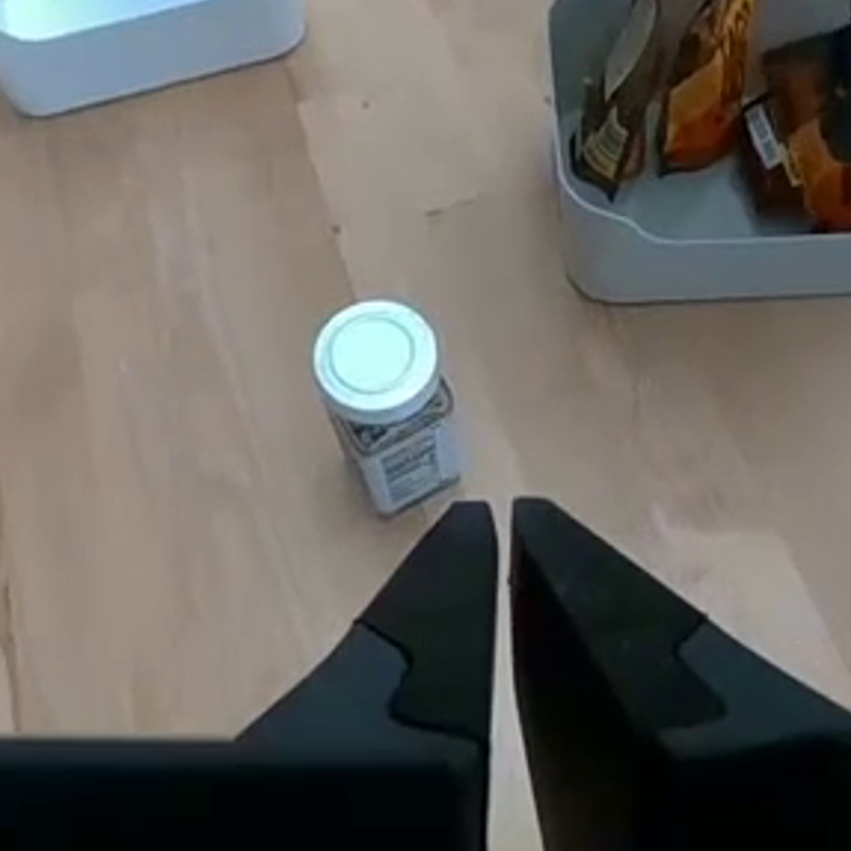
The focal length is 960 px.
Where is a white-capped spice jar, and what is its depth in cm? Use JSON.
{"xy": [378, 348], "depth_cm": 34.2}
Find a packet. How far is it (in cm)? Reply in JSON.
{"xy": [609, 143], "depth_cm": 45.3}
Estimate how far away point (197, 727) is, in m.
0.391
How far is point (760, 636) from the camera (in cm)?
38.6
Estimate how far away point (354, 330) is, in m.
0.346
